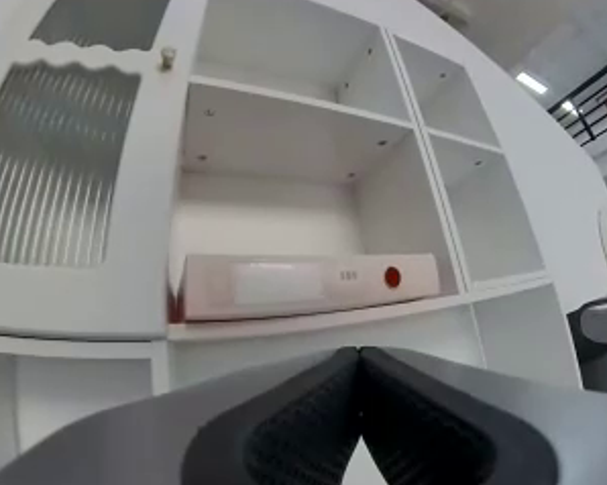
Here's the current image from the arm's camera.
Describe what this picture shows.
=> A gripper's dark fingers are in front of a white shelving unit with a long, flat, pale box lying in one compartment and a ribbed-glass door on the left.
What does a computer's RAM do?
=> It temporarily stores the data and programs the computer is using at the moment.
Depth to the surface at (267, 306), please. Report lengths in m.
=> 0.293
Guess how far the flat box at (304, 278) is from the lens. Report lengths in m.
=> 0.312
In three-dimensional space, how far apart are the flat box at (304, 278) and the surface at (115, 316) (m)?
=> 0.175
whats closer to the camera the surface at (115, 316) or the surface at (292, 312)
=> surface at (115, 316)
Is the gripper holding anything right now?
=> No, it looks empty.
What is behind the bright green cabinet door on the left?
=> The door is white, not green.
